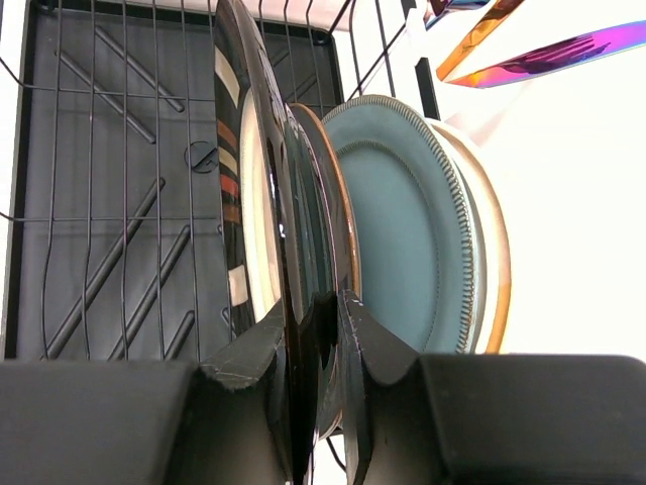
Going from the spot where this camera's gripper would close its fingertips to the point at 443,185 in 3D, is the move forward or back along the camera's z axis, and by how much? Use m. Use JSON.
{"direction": "forward", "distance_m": 0.042}

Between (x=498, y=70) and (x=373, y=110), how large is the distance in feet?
0.410

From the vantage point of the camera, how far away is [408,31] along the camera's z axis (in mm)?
304

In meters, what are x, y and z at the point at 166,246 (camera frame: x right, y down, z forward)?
(-0.139, 0.005, 0.359)

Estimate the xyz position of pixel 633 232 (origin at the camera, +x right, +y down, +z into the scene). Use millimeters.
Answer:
(251, -6, 314)

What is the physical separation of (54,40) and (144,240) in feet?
0.673

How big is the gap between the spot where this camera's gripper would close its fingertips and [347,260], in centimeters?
3.7

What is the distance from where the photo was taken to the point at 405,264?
0.756 ft

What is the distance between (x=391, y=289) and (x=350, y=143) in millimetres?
102

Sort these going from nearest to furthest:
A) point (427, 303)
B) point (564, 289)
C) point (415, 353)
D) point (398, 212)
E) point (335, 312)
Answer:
point (415, 353) < point (335, 312) < point (427, 303) < point (398, 212) < point (564, 289)

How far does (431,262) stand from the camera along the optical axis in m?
0.209

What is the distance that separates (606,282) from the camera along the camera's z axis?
33.7 centimetres

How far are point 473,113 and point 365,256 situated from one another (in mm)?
231

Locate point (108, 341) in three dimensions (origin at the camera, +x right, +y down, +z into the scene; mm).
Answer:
(-172, 81, 321)

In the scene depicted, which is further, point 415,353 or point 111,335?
point 111,335

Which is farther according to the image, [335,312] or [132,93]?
[132,93]

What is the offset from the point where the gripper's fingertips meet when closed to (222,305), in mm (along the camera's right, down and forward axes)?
(-88, 38, 210)

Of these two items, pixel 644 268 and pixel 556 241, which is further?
pixel 556 241

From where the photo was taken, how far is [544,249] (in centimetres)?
39.0

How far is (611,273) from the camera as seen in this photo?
332 mm

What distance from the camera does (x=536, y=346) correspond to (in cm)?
40.5

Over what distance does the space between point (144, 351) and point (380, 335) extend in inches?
11.45

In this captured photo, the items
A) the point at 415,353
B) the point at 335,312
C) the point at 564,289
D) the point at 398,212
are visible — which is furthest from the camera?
the point at 564,289

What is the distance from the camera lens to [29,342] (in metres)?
0.301

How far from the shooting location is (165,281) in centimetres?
35.0

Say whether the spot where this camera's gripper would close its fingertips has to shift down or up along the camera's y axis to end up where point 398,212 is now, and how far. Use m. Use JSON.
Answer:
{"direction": "up", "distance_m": 0.037}

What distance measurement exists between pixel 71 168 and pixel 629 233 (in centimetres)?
47.1
